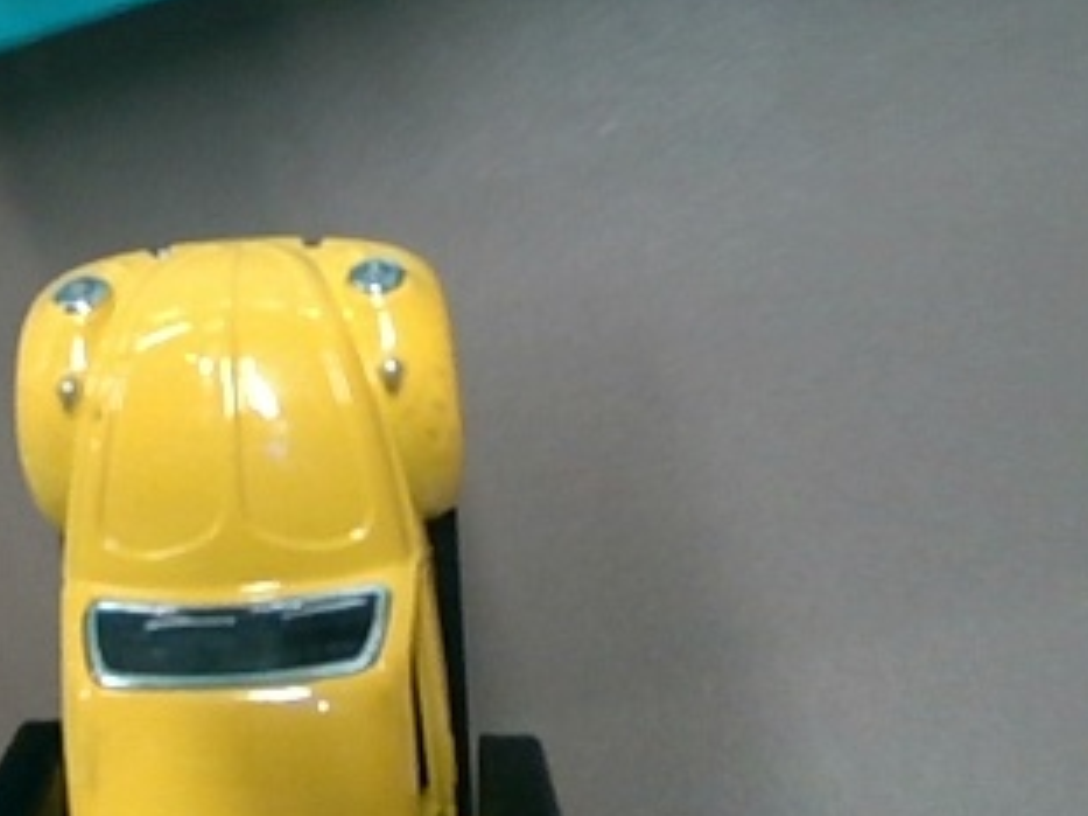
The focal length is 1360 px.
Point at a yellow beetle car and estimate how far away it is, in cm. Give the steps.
Pixel: (250, 677)
Endpoints: (65, 715), (452, 687)
Span in the image = sqrt((452 - 65)^2 + (715 - 687)^2) = 388 px
True span: about 4.0 cm
Depth = focal length * true span / span in the image = 1360 * 4.0 / 388 = 14.0 cm
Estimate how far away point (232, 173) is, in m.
0.269
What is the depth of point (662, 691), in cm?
26.5
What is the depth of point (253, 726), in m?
0.133
